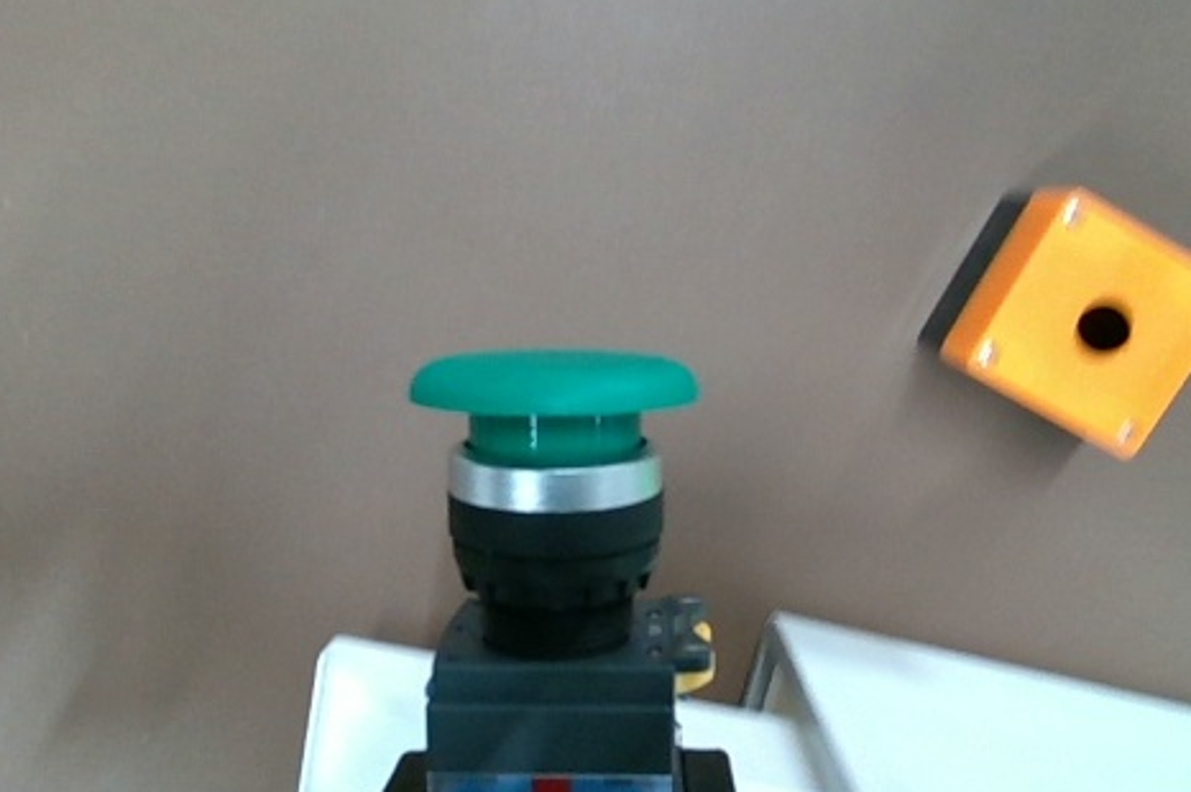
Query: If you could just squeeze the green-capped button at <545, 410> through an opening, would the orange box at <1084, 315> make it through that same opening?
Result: No
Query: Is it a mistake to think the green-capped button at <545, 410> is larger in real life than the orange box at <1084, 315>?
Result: Yes
